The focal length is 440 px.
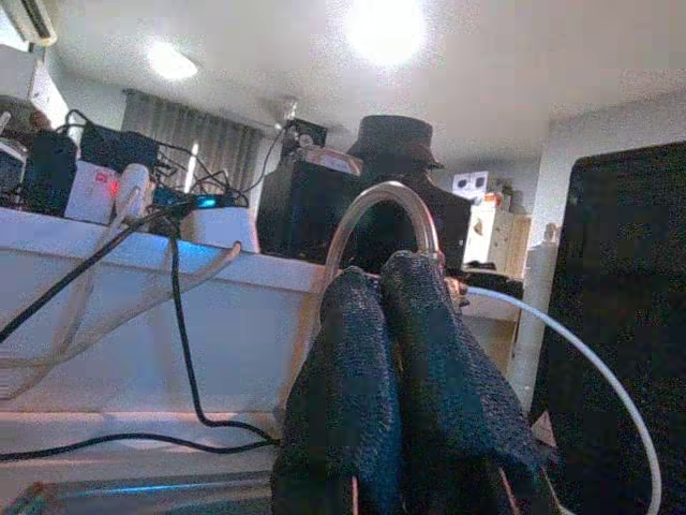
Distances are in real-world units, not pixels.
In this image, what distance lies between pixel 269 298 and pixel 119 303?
0.161 metres

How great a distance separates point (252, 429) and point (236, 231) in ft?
0.766

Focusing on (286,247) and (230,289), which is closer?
(230,289)

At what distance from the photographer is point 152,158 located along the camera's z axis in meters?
0.472

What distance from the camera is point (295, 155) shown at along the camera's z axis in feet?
2.147

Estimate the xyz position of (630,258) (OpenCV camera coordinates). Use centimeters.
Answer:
(32.3, 0.0, 48.6)

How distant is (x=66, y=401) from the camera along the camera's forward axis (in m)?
0.442

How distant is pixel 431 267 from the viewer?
0.092 metres

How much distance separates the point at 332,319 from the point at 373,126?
2.261 ft

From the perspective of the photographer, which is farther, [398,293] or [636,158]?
[636,158]

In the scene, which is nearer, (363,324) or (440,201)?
(363,324)

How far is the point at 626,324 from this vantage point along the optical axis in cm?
48.3

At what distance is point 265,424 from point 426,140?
516 mm

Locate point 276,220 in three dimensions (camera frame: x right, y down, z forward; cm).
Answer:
(-10.5, -5.6, 65.3)

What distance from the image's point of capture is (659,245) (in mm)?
461

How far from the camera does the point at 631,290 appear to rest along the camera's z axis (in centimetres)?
48.1

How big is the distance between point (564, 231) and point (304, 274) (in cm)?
34.4

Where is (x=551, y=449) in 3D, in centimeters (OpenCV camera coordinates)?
(26.1, 24.2, 54.4)

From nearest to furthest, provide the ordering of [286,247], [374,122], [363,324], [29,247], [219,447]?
[363,324], [29,247], [219,447], [286,247], [374,122]

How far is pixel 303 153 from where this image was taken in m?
0.633

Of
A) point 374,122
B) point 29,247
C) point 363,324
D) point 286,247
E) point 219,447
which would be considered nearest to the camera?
point 363,324

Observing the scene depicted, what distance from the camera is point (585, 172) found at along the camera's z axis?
1.792 feet

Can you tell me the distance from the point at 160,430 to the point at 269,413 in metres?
0.125
